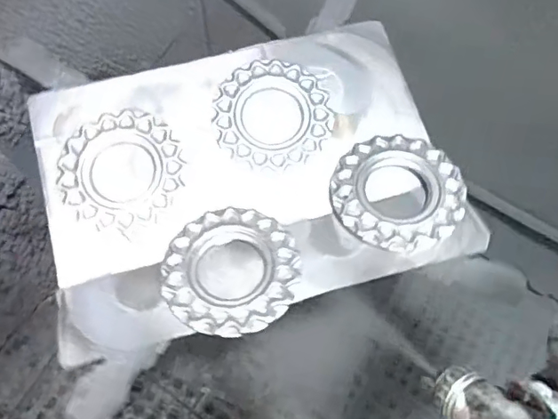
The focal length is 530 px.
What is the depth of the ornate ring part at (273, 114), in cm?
72.6
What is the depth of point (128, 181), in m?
0.68
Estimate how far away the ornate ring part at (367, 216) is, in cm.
67.4
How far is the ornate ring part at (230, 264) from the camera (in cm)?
62.8
